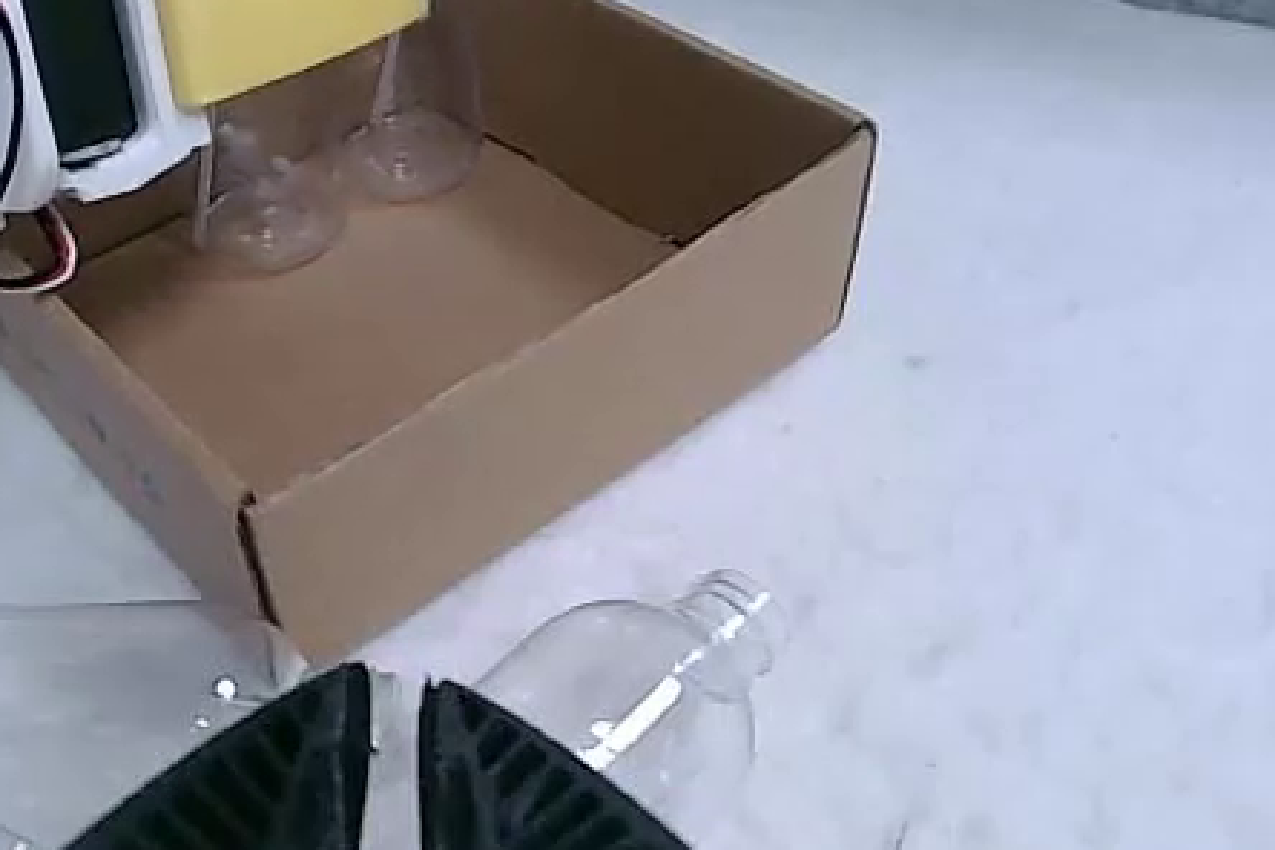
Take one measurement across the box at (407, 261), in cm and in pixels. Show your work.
Actual size ≈ 16.4 cm
Edge pixels: (92, 469), (721, 55)
Size in the image = √((721 − 92)² + (469 − 55)²) = 753 px
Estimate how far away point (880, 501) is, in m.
0.268
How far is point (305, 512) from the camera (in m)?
0.216
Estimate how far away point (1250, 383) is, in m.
0.283
